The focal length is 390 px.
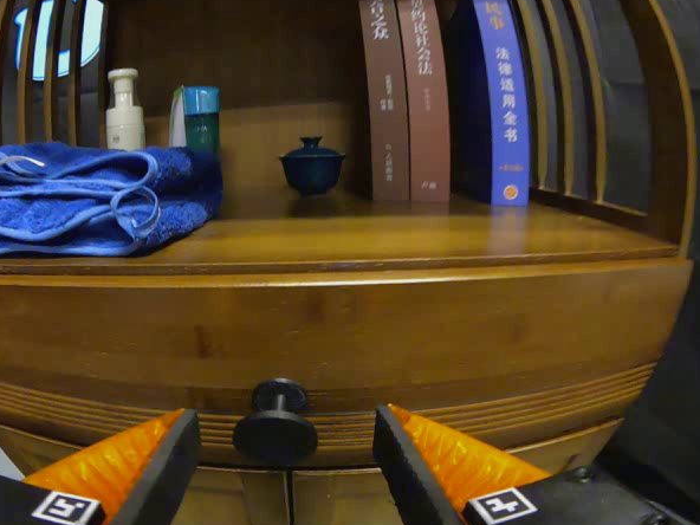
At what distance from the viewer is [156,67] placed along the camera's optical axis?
415 millimetres

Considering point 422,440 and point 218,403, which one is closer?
point 422,440

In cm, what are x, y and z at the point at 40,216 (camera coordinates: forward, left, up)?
(16.7, 17.3, 3.1)

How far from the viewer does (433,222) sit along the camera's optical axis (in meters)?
0.26

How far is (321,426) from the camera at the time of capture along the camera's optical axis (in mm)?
188

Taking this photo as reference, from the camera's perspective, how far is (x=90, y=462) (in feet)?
0.26

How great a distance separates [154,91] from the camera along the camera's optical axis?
16.80 inches

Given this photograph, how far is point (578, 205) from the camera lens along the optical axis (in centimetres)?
30.8

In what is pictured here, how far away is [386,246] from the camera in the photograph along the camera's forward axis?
19.7 centimetres

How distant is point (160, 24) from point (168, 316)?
0.50 meters

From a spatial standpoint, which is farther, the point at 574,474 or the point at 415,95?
the point at 415,95

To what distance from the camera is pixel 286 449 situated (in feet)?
0.51

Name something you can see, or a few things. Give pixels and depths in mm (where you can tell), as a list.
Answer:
- wooden cabinet (303,342): 171 mm
- small dark lidded cup (312,166): 375 mm
- pale bottle (123,111): 331 mm
- folded blue towel (78,201): 172 mm
- drawer (303,407)
- countertop (374,234): 226 mm

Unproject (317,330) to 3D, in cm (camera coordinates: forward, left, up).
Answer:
(17.0, 1.4, -3.5)

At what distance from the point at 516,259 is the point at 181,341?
6.57 inches

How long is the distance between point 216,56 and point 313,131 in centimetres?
18.1

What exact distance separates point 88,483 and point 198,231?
0.639 ft

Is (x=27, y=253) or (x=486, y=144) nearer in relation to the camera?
(x=27, y=253)
